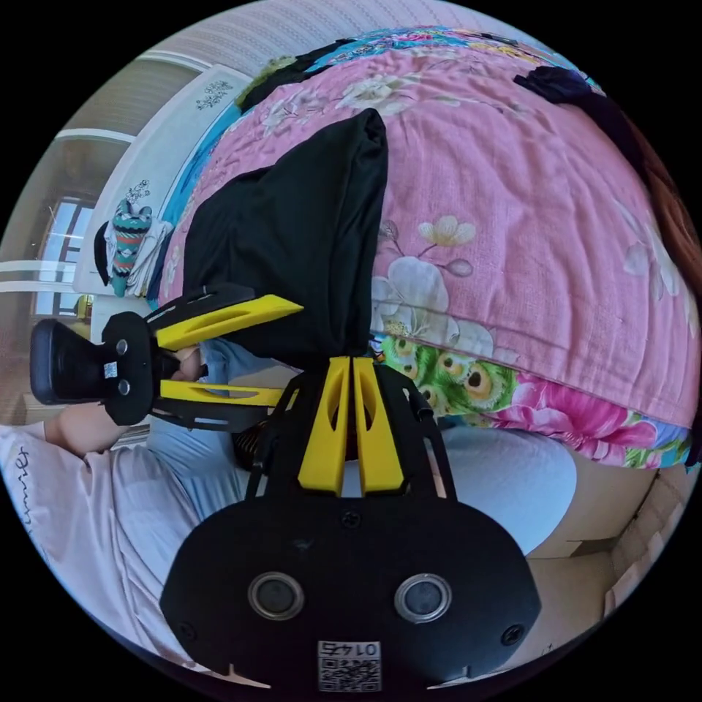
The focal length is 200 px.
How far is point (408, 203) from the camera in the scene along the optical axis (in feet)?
0.477

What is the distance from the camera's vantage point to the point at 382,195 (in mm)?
154

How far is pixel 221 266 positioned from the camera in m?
0.284

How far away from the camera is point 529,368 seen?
122 mm

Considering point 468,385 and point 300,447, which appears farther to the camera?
point 468,385

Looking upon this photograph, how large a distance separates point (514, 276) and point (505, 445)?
152 mm

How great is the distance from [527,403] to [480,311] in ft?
0.279

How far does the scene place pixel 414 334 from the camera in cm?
16.7

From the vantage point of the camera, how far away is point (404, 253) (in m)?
0.151

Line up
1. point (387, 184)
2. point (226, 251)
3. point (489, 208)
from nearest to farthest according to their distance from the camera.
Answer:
point (489, 208)
point (387, 184)
point (226, 251)

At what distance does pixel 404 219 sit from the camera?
0.487 ft

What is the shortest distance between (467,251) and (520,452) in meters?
0.184

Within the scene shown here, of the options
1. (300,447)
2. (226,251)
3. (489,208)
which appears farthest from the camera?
(226,251)

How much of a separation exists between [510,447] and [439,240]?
0.644ft

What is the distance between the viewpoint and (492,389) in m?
0.140

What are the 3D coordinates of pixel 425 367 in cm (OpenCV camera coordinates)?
(6.5, 0.8, 17.5)

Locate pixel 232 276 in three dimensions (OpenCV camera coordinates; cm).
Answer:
(-18.2, -12.5, 26.5)

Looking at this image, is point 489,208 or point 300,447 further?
point 489,208

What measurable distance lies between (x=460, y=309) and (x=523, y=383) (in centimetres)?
7.9

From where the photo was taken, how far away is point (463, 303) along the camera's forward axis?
0.449 feet

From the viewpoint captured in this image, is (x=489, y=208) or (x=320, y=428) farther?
(x=489, y=208)

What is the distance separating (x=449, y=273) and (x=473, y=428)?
0.517ft

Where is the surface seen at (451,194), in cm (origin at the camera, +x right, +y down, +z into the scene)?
(8.4, -13.7, 12.7)
